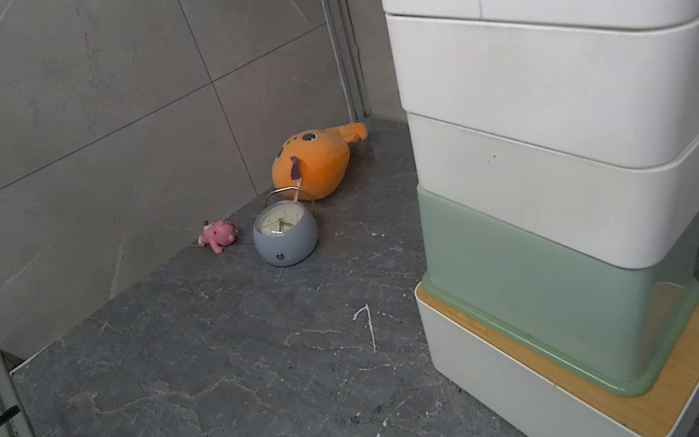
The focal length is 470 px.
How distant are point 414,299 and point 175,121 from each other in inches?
19.06

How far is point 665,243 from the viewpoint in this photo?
235 mm

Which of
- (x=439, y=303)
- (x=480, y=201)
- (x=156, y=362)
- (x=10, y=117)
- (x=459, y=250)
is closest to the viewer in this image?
(x=480, y=201)

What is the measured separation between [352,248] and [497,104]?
0.401 m

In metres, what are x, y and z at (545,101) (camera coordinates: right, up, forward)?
(0.098, 0.054, 0.227)

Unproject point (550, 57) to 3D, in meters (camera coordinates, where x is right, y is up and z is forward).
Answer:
(0.095, 0.071, 0.214)

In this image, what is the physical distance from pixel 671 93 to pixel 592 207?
0.066m

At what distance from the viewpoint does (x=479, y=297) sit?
35.9 centimetres

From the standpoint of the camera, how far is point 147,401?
1.731 ft

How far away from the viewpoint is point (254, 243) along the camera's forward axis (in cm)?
64.8

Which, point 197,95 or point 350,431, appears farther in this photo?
point 197,95

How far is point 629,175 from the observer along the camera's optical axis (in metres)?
0.216

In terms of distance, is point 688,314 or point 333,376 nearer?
point 688,314

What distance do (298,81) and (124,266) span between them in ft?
1.413

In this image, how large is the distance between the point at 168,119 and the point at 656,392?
727 mm

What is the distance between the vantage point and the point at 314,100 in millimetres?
946

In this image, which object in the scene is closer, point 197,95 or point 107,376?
point 107,376

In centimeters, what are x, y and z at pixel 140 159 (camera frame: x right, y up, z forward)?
(-32.0, 8.5, 75.3)

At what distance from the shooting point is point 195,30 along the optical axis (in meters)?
0.764

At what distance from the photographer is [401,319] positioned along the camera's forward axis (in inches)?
20.32

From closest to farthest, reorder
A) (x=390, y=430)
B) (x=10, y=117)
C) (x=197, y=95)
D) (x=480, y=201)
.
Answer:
1. (x=480, y=201)
2. (x=390, y=430)
3. (x=10, y=117)
4. (x=197, y=95)

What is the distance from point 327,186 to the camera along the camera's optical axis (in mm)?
735

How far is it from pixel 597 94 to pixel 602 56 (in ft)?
0.053
